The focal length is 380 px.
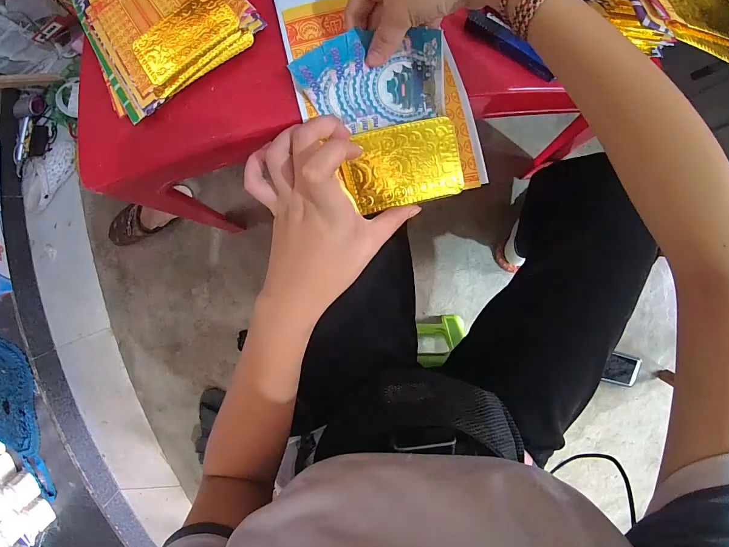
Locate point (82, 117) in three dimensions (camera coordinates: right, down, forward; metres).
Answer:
(-0.298, -0.172, 0.288)

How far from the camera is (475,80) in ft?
0.920

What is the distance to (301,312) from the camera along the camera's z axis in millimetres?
268

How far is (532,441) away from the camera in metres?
0.374

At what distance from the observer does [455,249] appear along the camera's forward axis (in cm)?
78.8

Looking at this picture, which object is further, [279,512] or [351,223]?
[351,223]

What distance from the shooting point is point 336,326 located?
35.8 centimetres

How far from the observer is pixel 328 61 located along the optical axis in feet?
0.848

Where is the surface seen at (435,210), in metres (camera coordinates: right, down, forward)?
(0.149, -0.134, 0.778)

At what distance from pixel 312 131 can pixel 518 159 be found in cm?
65.7

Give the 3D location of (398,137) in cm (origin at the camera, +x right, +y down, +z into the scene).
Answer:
(2.7, -10.8, 28.3)

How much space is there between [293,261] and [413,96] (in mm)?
163

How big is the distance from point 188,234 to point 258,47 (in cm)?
62.4

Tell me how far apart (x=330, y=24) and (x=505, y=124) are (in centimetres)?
61.8

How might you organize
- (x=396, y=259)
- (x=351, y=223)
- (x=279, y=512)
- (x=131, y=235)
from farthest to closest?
(x=131, y=235) → (x=396, y=259) → (x=351, y=223) → (x=279, y=512)

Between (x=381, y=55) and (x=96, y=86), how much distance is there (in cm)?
29.3

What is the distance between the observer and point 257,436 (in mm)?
286

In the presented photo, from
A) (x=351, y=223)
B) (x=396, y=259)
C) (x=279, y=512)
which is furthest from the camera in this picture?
(x=396, y=259)

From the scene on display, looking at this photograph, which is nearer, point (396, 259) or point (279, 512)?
point (279, 512)

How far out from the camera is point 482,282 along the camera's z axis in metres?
0.788

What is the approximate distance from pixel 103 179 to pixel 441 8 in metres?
0.328

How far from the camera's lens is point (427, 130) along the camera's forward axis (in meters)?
0.283

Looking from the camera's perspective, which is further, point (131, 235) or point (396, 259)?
point (131, 235)
